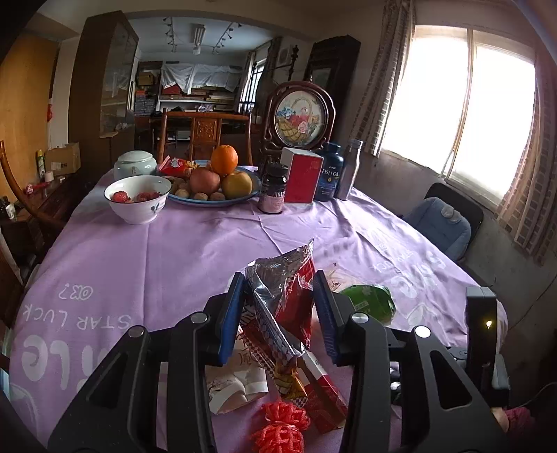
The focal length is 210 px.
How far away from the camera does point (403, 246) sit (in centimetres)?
50.5

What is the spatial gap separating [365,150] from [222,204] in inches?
48.18

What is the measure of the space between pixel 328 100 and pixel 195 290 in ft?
2.28

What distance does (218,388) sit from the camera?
13.9 cm

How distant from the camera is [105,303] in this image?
202 millimetres

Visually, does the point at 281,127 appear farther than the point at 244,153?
No

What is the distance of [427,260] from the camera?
1.512ft

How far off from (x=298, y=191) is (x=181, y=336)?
1.820ft

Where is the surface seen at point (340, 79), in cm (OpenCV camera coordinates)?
(54.2, -125.6, 152.6)

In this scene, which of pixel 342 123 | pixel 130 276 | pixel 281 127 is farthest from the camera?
pixel 342 123

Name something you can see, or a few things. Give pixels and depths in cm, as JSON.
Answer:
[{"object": "crumpled red-and-silver foil snack bag", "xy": [285, 289], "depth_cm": 10.9}, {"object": "fruit plate", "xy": [215, 202], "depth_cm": 47.5}]

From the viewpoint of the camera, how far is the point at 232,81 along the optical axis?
4267 mm

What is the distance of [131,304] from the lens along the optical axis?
0.22 m

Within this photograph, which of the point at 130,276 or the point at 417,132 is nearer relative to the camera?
the point at 130,276

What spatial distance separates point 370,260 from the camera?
16.68 inches

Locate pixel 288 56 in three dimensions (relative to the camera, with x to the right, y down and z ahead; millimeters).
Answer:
(126, -2155, 2160)

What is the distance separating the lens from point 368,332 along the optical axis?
0.06 m

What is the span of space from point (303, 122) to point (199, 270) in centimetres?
56.4
